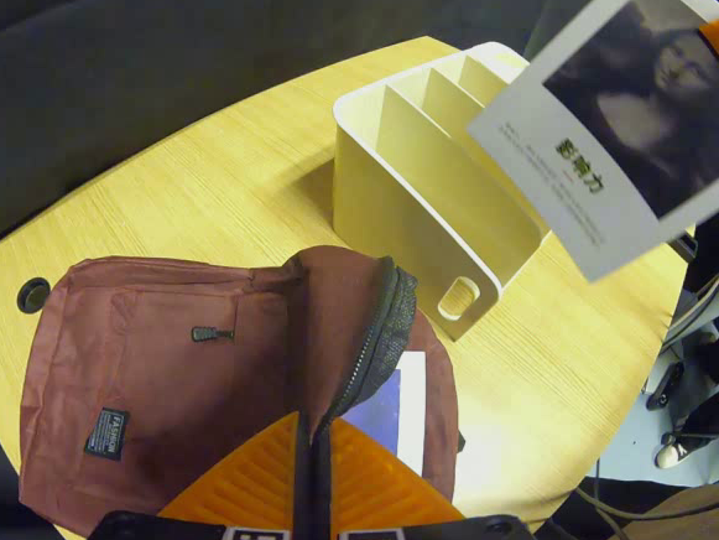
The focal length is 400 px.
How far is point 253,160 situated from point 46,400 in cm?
43.1

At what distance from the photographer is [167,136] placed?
517 mm

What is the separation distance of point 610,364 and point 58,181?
774mm

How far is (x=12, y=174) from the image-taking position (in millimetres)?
324

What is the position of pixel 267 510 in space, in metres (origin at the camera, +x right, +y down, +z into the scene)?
(-0.020, 0.068, 0.080)

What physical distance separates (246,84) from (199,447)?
0.570 m

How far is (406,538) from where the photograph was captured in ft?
0.218

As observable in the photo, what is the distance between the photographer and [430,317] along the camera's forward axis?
43.3 cm

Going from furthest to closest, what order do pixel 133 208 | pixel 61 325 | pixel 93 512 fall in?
pixel 133 208 > pixel 61 325 > pixel 93 512

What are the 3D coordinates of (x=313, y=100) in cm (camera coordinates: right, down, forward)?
(-6.9, -32.3, 60.9)

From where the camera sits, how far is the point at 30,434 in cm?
20.4

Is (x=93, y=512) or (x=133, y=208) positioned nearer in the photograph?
(x=93, y=512)

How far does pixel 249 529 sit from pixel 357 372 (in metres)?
0.092

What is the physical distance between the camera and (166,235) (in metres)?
0.444

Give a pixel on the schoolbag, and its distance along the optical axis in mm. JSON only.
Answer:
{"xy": [181, 368], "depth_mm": 277}

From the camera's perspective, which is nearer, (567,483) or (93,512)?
(93,512)

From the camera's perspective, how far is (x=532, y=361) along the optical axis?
41.6 centimetres

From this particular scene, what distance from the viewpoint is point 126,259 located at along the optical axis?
0.287 m
